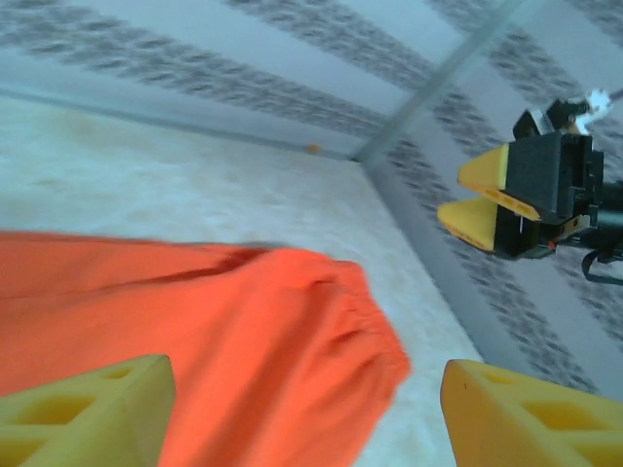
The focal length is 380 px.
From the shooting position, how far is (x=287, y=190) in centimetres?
60.6

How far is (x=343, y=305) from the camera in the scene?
456mm

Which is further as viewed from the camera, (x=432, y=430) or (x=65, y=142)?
(x=432, y=430)

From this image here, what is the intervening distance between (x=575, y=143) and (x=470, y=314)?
0.548 m

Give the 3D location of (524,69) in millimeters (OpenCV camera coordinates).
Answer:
(384, -293, 663)

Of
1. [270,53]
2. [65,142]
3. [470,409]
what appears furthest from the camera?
[270,53]

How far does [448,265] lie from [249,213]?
453mm

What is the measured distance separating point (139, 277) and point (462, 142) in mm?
646

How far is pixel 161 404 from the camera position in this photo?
0.088 metres

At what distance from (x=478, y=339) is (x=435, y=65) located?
53.7 cm

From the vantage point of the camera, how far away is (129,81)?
0.476 meters

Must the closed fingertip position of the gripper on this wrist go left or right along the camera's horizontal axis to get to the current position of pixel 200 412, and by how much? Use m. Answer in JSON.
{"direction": "left", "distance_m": 0.085}

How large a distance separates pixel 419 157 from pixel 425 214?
122 mm

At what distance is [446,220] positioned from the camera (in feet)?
1.242

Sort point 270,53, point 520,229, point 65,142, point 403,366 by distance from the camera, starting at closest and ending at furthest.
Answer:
point 520,229 → point 65,142 → point 403,366 → point 270,53

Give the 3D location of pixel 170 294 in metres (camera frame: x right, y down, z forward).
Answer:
(-0.116, 0.050, 0.332)

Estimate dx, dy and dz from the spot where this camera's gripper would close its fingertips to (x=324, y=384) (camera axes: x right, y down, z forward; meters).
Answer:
(0.019, 0.117, 0.296)

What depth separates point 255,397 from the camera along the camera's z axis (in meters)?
0.337

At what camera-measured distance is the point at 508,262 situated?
2.280ft

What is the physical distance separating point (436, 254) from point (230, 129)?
1.560 feet

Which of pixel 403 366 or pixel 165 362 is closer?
pixel 165 362

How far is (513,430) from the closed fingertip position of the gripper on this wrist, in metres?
0.045

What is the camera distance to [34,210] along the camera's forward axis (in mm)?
340

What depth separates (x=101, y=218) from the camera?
1.236 feet

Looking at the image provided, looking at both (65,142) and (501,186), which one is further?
(65,142)

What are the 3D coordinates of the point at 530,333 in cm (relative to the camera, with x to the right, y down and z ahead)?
(40.2, 17.2, 67.8)

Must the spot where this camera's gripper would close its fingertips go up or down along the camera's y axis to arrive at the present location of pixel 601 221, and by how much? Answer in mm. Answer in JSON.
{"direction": "up", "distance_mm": 46}
